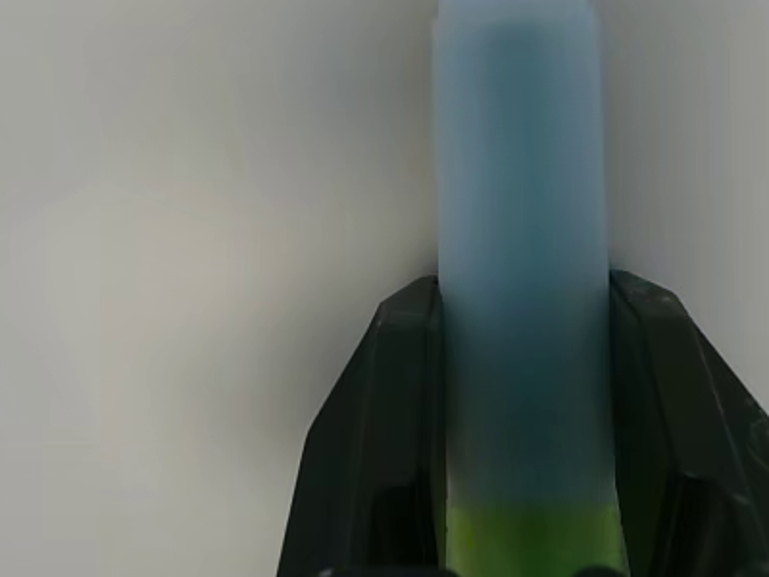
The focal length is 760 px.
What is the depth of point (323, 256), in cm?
13.2
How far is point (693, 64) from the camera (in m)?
0.13
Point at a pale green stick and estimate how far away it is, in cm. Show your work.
Pixel: (518, 195)
Edges: (441, 293), (606, 284)
Span in pixels = √((606 - 441)² + (293 - 284)²) = 165 px
True span ≈ 2.4 cm
Distance from the camera = focal length · true span / span in pixels = 760 · 2.4 / 165 = 11.1 cm
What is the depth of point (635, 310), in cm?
10.4
